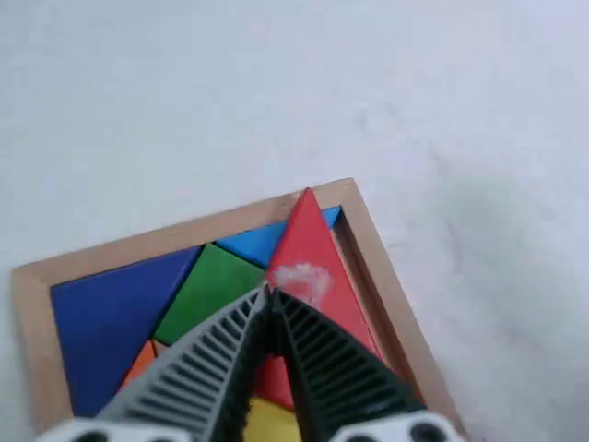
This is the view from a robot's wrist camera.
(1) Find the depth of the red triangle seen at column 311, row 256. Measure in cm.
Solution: Roughly 14.4 cm.
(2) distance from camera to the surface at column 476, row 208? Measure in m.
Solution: Roughly 0.174 m.
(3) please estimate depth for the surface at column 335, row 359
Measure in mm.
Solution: Roughly 95 mm.
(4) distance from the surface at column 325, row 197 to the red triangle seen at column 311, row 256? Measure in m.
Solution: Roughly 0.026 m.
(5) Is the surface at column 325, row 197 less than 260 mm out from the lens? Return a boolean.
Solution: True
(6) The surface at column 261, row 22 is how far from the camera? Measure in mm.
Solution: Roughly 190 mm.
